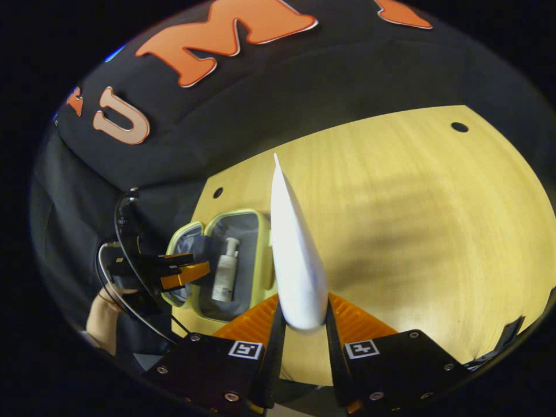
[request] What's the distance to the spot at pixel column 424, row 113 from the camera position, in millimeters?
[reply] approx. 359 millimeters
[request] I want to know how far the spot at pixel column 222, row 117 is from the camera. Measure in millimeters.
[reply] approx. 450 millimeters
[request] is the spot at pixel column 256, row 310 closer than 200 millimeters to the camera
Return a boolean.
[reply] true
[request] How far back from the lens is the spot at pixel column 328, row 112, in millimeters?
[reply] approx. 441 millimeters
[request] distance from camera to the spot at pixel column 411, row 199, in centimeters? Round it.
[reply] approx. 29 centimeters
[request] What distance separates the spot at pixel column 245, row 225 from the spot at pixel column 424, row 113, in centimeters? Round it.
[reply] approx. 66 centimeters
